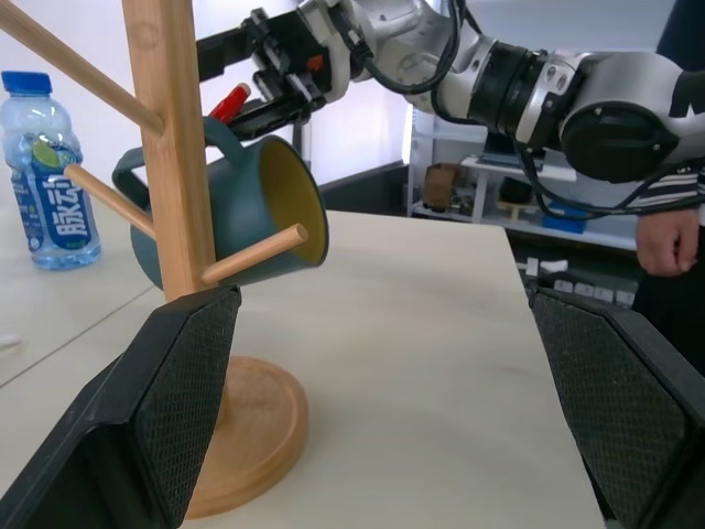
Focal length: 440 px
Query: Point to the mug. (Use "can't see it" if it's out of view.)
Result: (x=260, y=208)
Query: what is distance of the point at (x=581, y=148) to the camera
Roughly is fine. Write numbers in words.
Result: Thirty centimetres
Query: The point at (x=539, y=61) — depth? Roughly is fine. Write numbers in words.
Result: Thirty-one centimetres
